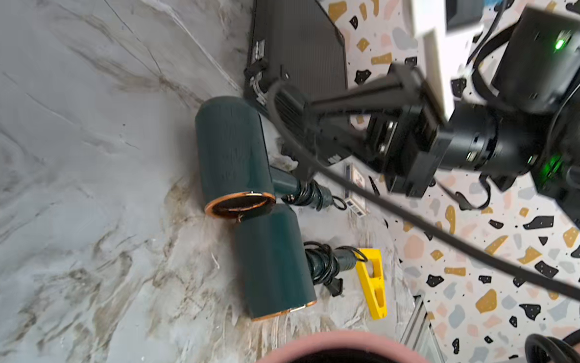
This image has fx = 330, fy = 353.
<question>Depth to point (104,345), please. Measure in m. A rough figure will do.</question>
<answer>About 0.27 m</answer>
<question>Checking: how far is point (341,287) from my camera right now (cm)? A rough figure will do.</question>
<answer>About 50 cm</answer>
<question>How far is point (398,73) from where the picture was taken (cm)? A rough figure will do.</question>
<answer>About 26 cm</answer>
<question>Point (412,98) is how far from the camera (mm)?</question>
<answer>About 243 mm</answer>
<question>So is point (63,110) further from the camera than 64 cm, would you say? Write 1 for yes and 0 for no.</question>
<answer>0</answer>
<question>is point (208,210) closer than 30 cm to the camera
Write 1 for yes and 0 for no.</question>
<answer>0</answer>
